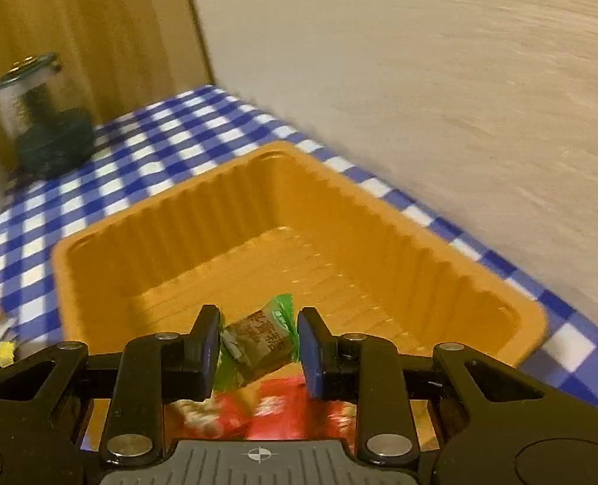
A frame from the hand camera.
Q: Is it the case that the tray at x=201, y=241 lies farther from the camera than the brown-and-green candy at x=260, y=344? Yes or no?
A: Yes
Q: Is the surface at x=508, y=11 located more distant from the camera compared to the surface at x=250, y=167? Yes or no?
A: No
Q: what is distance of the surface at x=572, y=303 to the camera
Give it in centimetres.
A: About 26.7 centimeters
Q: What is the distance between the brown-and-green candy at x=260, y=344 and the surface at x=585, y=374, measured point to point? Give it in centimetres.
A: About 21.5 centimeters
